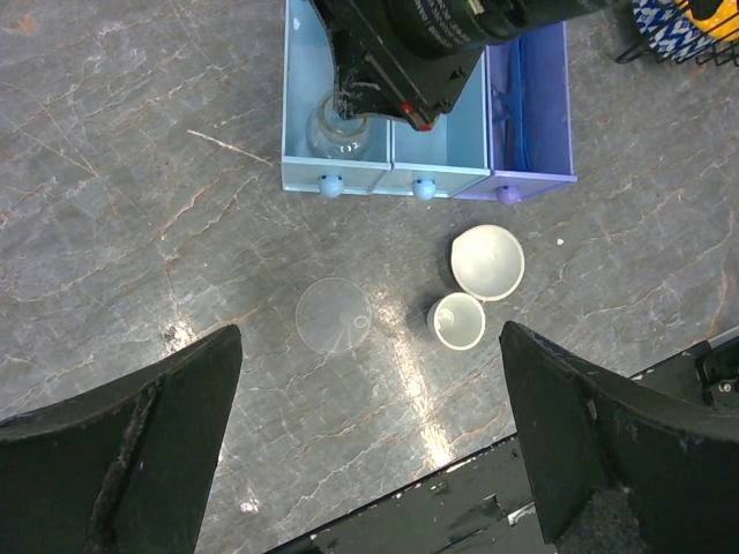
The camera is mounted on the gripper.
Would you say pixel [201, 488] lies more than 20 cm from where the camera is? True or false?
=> false
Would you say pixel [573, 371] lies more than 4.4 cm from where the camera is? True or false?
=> true
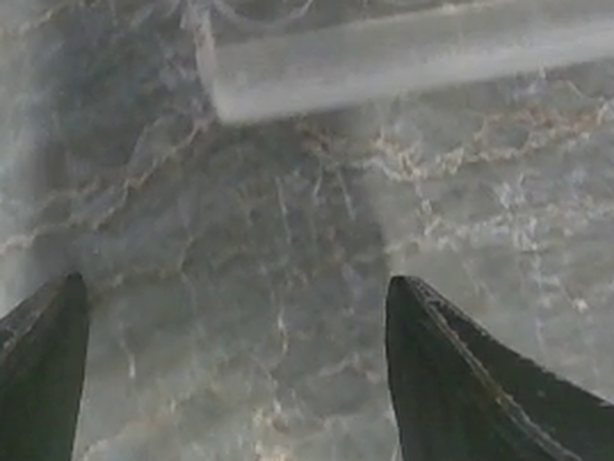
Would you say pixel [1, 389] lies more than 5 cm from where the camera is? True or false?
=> true
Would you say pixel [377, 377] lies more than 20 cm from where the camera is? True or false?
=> false
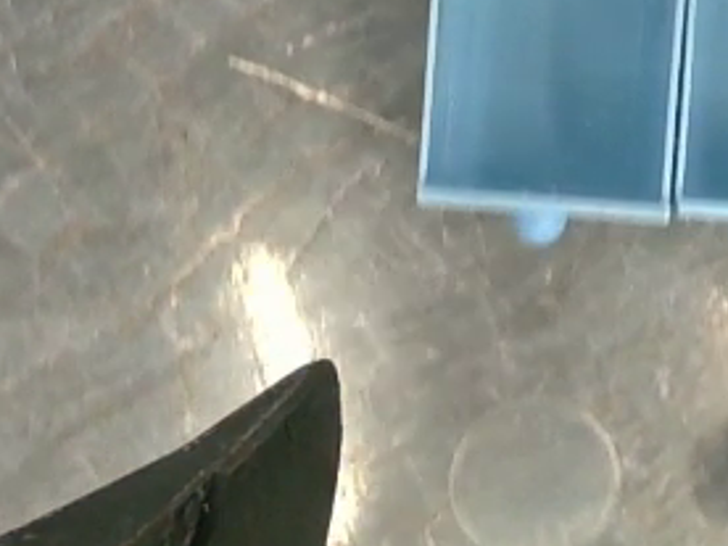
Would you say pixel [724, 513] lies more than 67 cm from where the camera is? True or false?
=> false
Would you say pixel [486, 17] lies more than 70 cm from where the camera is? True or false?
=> false
